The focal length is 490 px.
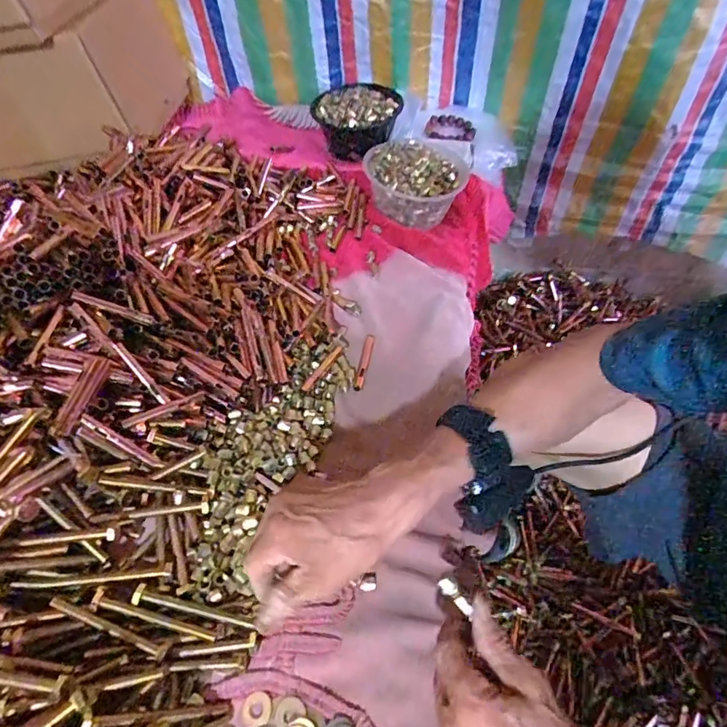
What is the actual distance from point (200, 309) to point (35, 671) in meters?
0.368

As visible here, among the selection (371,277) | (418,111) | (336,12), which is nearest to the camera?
(371,277)

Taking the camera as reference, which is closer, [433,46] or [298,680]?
[298,680]

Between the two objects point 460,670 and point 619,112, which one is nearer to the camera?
point 460,670

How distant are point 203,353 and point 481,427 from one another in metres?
0.330

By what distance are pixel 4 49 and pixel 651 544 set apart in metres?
1.233

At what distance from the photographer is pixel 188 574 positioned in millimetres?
442

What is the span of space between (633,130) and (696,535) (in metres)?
0.737

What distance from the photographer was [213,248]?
696 mm

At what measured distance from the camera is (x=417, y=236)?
775 millimetres

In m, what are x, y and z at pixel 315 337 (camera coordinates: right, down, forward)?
(-0.061, -0.033, 0.618)

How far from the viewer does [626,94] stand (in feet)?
3.045

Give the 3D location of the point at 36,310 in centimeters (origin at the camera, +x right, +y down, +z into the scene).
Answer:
(-34.6, -5.6, 51.8)

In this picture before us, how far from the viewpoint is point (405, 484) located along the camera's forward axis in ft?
1.227

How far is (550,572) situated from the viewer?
0.837m

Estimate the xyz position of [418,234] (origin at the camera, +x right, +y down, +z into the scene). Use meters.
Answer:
(0.087, -0.203, 0.774)

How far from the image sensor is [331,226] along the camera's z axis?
0.809 m

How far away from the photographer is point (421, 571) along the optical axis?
457 mm

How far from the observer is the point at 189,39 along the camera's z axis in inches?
37.70

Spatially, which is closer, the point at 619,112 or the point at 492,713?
the point at 492,713

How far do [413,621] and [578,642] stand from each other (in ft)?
1.580

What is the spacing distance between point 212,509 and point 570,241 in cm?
110.6

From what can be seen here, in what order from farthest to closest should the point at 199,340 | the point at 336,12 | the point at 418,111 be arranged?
1. the point at 418,111
2. the point at 336,12
3. the point at 199,340
